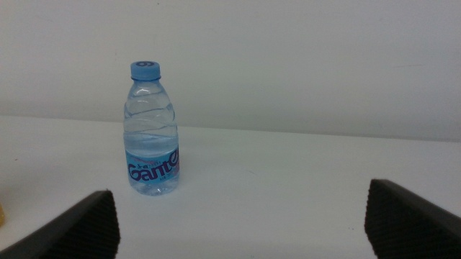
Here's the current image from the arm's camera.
In image coordinates where y increases downward, which object has the bigger y value: the bottle at (149, 123) or the blue label at (151, 170)? Format: JSON
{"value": "the blue label"}

If this image were a map with north pointing up, which of the blue label at (151, 170) or the bottle at (149, 123) would lie further north? Format: JSON
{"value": "the bottle"}

Is the blue label at (151, 170) closest to the right or left edge of the photo? Format: JSON
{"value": "left"}

